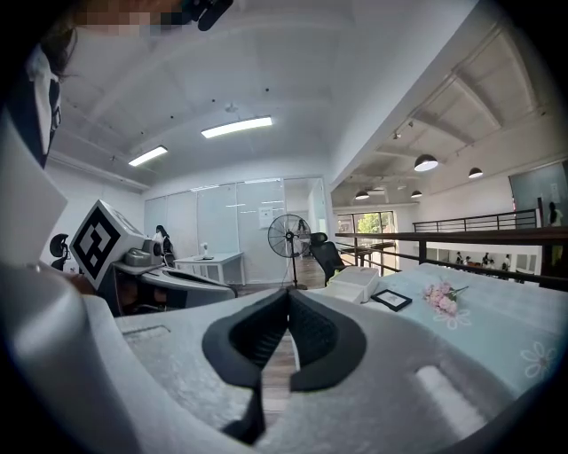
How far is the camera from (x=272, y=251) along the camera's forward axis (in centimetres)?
295.1

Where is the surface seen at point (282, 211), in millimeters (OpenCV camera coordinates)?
(-71, -288, 2988)

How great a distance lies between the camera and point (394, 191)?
4578mm

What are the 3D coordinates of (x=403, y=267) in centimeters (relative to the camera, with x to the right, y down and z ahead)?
(522.8, 192.3, 468.6)

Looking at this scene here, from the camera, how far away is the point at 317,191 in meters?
3.202

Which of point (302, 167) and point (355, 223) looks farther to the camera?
point (355, 223)

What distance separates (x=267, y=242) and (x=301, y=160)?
2.064 m

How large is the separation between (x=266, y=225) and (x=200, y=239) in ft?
5.753

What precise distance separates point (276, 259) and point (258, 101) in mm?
3293

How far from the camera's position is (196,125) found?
88.67 inches

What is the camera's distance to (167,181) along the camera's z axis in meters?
3.113

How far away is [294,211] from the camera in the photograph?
3330mm

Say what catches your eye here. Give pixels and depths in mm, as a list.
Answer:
- sheets (265, 216): 2989 mm

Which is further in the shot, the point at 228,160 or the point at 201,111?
the point at 228,160

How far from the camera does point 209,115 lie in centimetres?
208.6

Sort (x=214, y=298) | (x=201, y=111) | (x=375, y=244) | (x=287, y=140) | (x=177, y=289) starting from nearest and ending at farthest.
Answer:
1. (x=177, y=289)
2. (x=214, y=298)
3. (x=201, y=111)
4. (x=287, y=140)
5. (x=375, y=244)

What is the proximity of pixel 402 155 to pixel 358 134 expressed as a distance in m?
3.348

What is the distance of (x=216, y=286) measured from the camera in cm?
13.4
